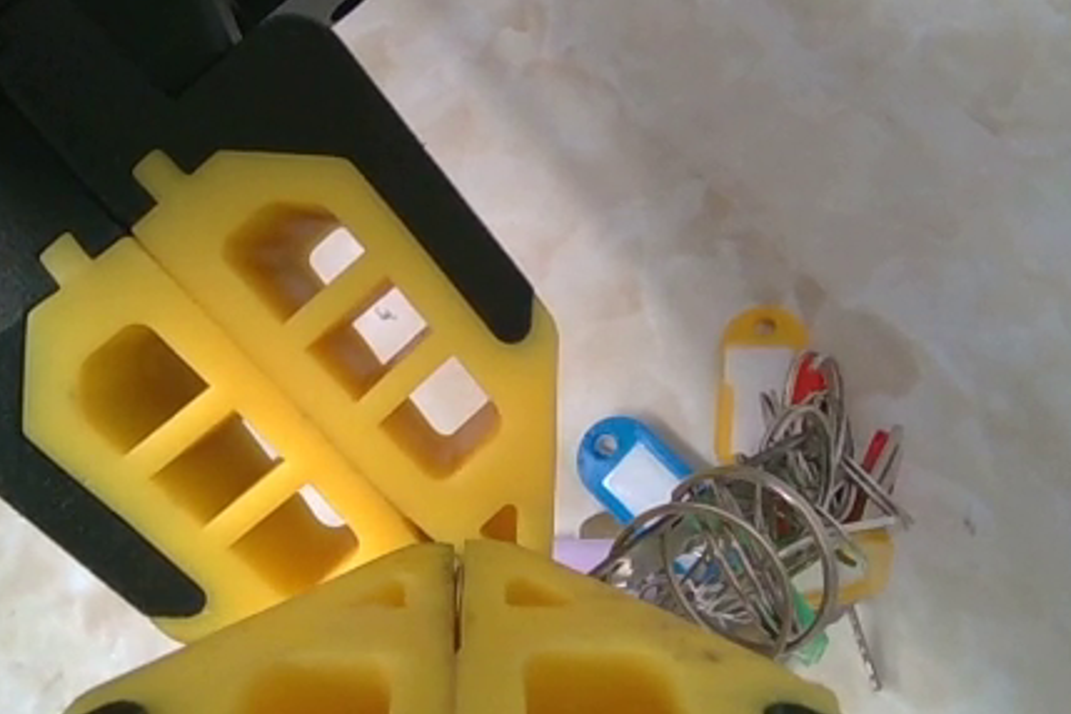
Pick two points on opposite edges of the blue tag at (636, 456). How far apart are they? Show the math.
Actual size ≈ 2.4 cm
Edges: (594, 499), (661, 432)
Size in the image = √((661 - 594)² + (499 - 432)²) = 95 px
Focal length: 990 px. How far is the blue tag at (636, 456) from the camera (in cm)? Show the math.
Depth = focal length · actual size / size in the image = 990 · 2.4 / 95 = 25.0 cm
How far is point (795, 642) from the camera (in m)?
0.22
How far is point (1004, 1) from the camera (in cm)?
28.1
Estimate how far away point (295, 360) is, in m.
0.10
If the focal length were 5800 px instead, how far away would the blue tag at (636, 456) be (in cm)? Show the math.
Depth = focal length · actual size / size in the image = 5800 · 2.4 / 95 = 146.5 cm
